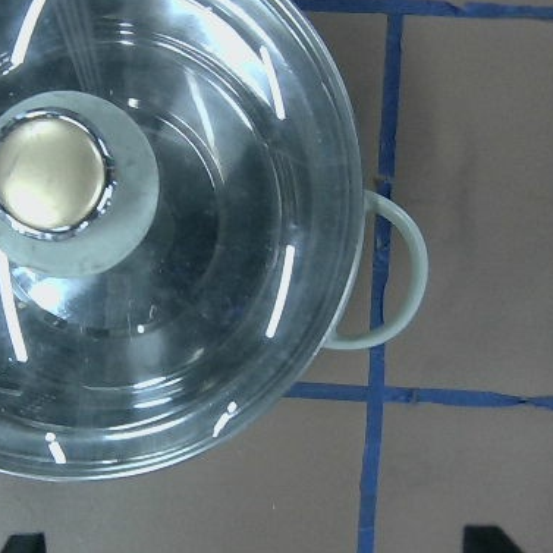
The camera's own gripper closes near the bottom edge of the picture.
Which way, up or down in its own camera frame, should the end effector shift to point directly at the lid located at column 77, row 194?
=> up
Depth to the lid located at column 77, row 194, please. (Unit: inches) Just the number.
=> 8.9
Should the hand be moved left or right to match up with the lid located at column 77, row 194?
=> left
